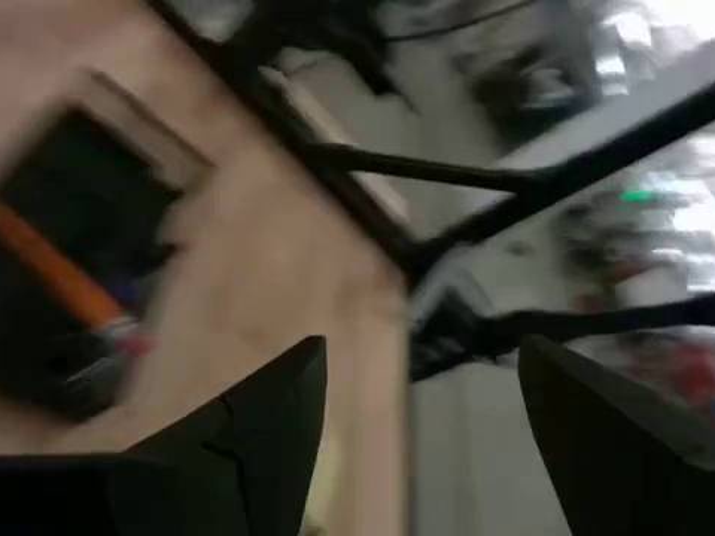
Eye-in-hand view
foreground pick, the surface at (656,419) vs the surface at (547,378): the surface at (656,419)
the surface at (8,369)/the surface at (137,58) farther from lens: the surface at (137,58)
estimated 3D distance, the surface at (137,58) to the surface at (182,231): 7.1 inches
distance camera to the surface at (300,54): 22.6 inches
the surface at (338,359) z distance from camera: 19.6 inches
